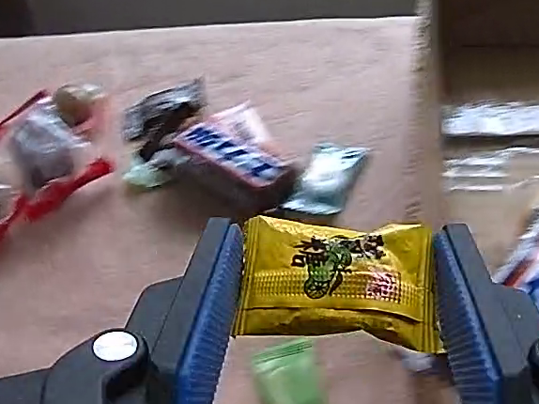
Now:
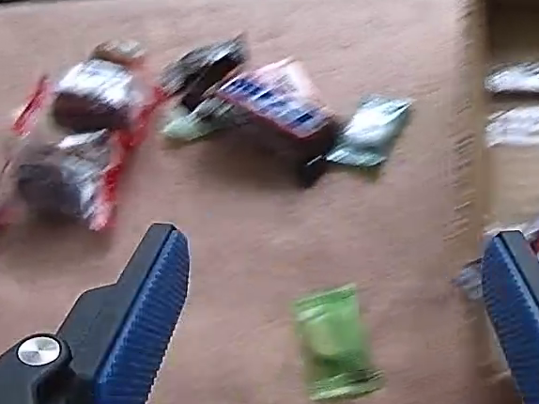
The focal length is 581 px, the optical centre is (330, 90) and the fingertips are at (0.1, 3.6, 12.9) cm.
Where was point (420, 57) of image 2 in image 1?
[377, 101]
